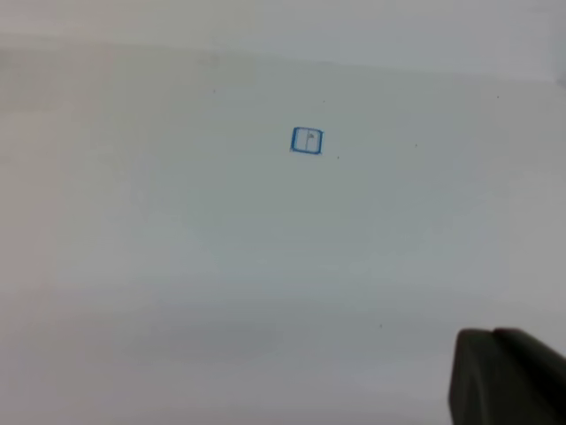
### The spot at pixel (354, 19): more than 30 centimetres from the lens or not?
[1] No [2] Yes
[2] Yes

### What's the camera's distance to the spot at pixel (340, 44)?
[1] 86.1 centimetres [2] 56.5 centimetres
[2] 56.5 centimetres

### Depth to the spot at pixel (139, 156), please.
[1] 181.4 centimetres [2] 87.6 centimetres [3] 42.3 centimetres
[3] 42.3 centimetres

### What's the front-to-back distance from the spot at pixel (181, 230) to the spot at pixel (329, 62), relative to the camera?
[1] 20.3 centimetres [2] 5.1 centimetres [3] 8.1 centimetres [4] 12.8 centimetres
[1] 20.3 centimetres

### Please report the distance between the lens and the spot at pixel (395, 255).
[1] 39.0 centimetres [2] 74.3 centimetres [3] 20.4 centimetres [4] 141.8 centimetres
[1] 39.0 centimetres

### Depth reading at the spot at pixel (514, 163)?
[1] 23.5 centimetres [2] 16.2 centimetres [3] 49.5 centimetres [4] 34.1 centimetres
[3] 49.5 centimetres

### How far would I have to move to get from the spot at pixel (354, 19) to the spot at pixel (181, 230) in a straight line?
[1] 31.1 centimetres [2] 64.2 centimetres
[1] 31.1 centimetres

